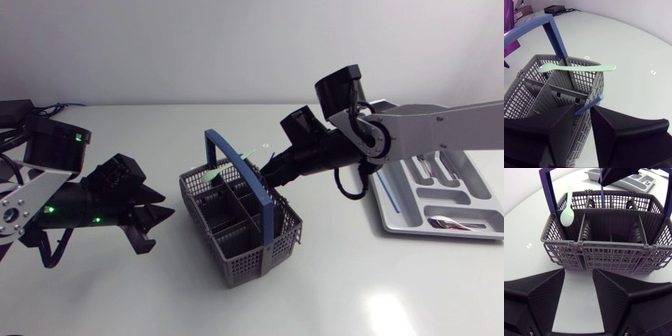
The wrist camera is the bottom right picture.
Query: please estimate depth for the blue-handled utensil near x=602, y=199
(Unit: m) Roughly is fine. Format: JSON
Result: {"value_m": 0.21}
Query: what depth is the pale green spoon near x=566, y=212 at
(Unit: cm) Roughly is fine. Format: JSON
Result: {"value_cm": 16}
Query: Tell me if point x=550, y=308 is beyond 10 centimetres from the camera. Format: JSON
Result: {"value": false}
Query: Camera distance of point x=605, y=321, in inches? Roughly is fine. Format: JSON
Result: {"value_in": 3}
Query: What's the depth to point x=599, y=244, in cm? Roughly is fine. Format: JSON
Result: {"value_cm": 14}
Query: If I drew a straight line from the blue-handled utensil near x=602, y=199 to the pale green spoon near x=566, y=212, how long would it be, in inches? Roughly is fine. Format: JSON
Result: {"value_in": 4}
